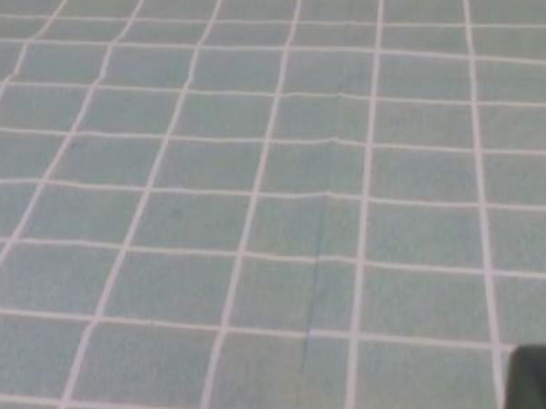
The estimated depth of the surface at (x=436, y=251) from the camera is 13.9 in.
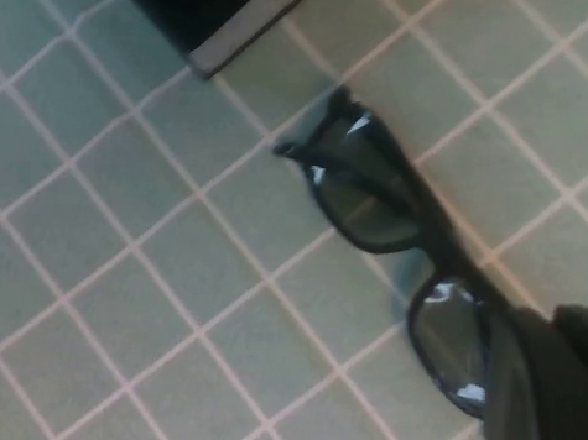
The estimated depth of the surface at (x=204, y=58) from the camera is 12.5 in.
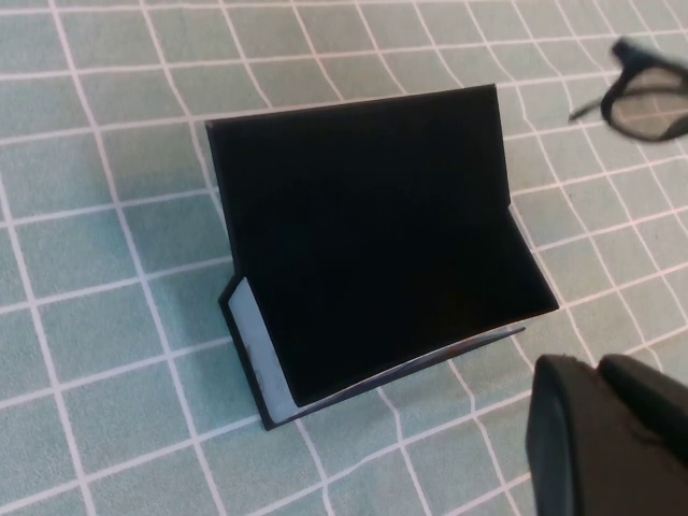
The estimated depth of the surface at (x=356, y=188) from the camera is 12.1 in.
